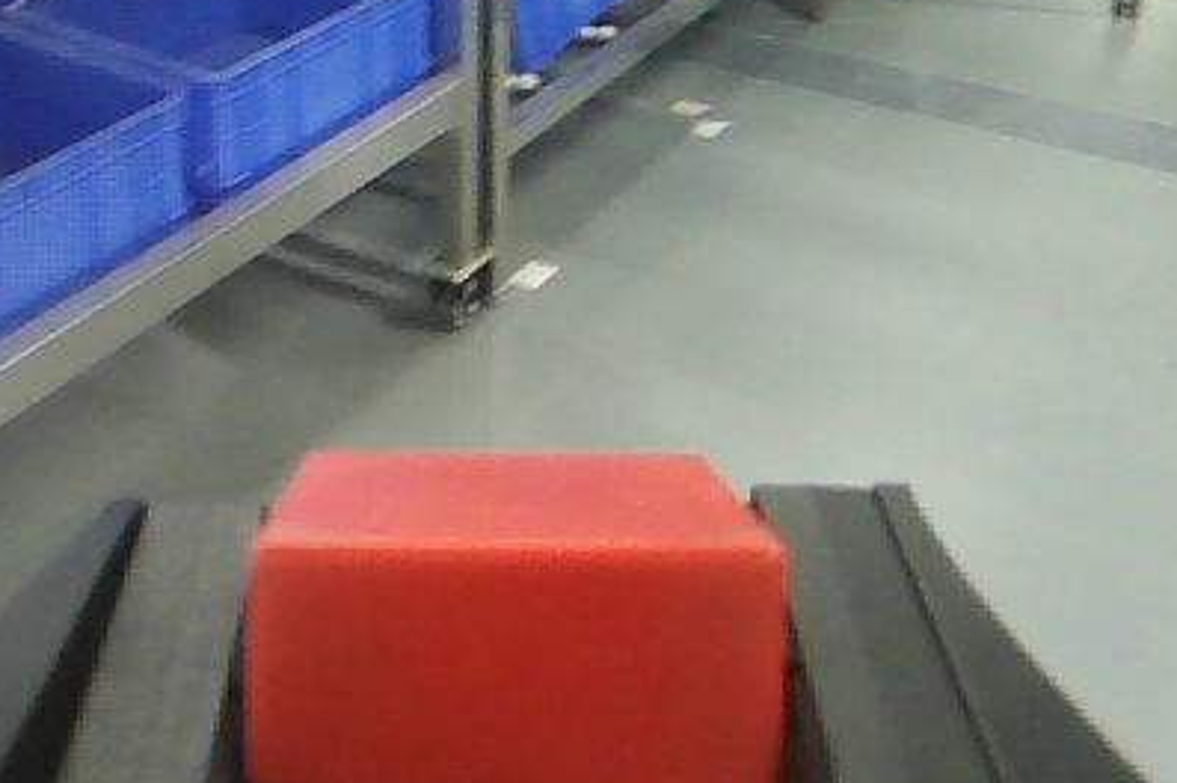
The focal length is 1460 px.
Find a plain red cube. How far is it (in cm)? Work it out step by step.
Position in the image: (520, 656)
Endpoints: (247, 726), (781, 726)
Apparent span = 781 - 247 = 534 px
True span: about 3.3 cm
Distance from the camera = focal length * true span / apparent span = 1460 * 3.3 / 534 = 9.0 cm
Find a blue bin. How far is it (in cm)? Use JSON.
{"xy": [309, 37], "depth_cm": 161.7}
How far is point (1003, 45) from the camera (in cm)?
294.7
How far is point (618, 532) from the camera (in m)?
0.09
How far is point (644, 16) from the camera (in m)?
2.40
